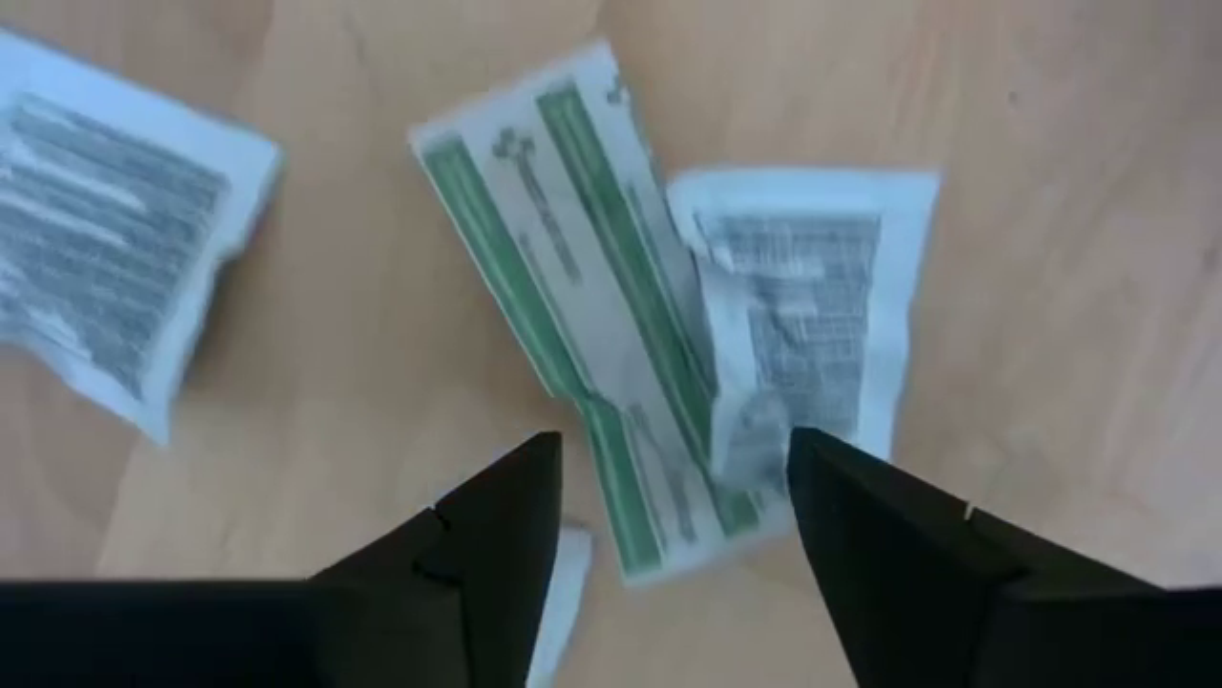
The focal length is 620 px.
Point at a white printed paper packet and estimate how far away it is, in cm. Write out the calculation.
Position in the image: (138, 178)
Opposite edges: (36, 351), (144, 90)
Apparent span = √((144 − 36)² + (351 − 90)²) = 282 px
True span ≈ 4.9 cm
Distance from the camera = focal length × true span ÷ apparent span = 620 × 4.9 ÷ 282 = 10.8 cm
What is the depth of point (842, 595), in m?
0.09
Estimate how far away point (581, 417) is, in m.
0.11
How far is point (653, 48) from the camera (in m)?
0.10
